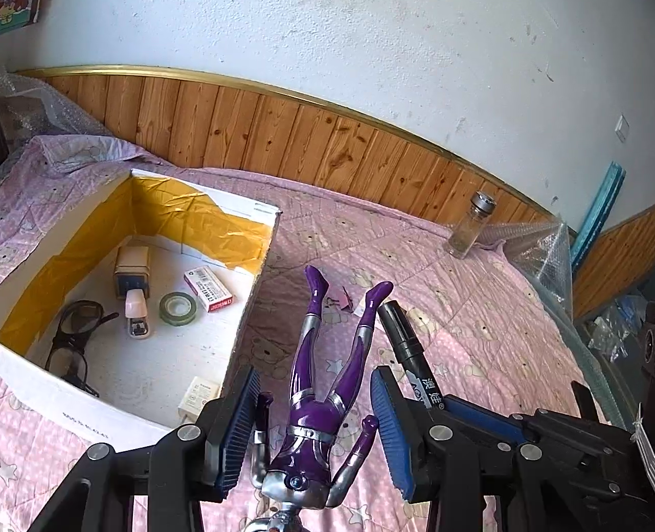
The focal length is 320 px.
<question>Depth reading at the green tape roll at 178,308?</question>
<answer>I'd say 35.9 centimetres.</answer>
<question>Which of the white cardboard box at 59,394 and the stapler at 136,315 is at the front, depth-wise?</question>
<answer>The white cardboard box is in front.</answer>
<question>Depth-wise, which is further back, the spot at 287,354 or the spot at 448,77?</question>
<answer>I think the spot at 448,77.</answer>
